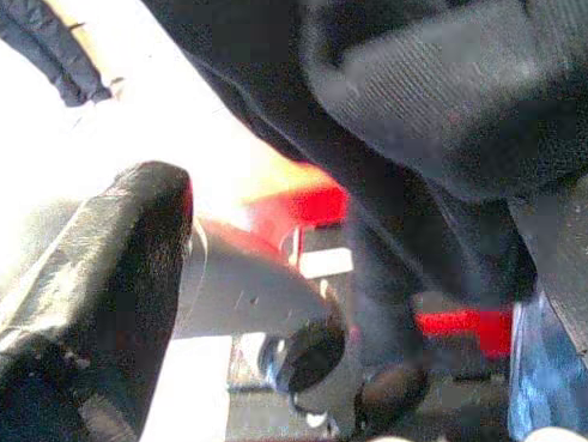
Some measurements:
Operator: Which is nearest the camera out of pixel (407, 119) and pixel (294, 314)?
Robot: Pretty sure it's pixel (407, 119).
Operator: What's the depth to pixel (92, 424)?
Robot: About 6.6 cm from the camera.
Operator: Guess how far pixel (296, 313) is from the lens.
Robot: Looks like 37.4 cm.
